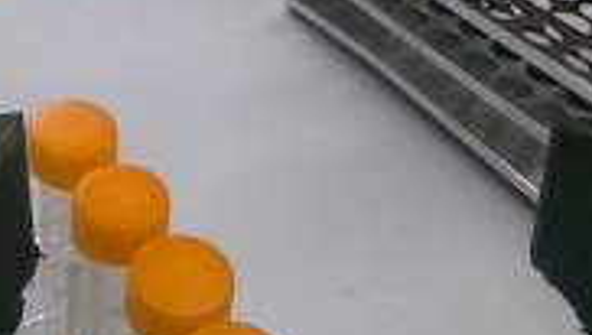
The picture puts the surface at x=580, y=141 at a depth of 4 in.
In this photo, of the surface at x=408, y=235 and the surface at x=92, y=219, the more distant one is the surface at x=408, y=235.
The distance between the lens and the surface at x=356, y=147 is 14 in.
